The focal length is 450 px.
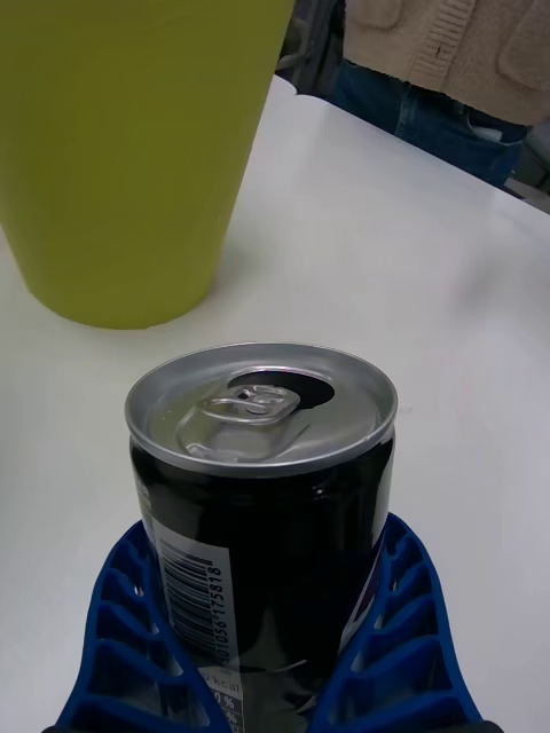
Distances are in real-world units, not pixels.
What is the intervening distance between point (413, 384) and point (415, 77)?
478mm

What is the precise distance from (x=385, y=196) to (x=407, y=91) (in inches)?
8.28

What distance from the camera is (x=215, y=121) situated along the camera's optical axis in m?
0.23

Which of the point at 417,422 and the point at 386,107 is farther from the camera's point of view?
the point at 386,107

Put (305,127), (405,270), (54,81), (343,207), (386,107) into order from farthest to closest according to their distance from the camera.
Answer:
(386,107) → (305,127) → (343,207) → (405,270) → (54,81)

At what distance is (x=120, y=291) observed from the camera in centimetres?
30.8

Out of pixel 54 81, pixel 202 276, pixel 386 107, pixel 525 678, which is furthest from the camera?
pixel 386 107

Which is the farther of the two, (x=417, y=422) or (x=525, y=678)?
(x=417, y=422)

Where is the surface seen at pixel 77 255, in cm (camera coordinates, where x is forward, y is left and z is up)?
(27.9, 12.2, 7.0)

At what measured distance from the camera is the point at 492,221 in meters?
0.58

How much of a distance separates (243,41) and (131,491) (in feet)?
0.80

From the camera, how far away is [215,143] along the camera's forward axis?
0.796ft

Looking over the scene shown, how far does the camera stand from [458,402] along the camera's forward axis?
37.0 cm

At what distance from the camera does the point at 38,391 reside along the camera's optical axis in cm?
29.4

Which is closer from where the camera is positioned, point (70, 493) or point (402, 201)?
point (70, 493)

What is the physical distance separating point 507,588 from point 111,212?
331 mm

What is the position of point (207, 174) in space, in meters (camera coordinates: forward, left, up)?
(0.258, 0.038, 0.112)

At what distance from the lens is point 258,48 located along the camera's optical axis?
0.21 m

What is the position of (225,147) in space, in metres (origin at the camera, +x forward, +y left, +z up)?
(0.250, 0.027, 0.124)

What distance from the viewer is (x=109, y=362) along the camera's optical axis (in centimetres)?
31.9

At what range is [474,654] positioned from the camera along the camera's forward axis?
254mm

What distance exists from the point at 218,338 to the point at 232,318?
0.03 metres

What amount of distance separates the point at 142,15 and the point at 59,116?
0.06 metres
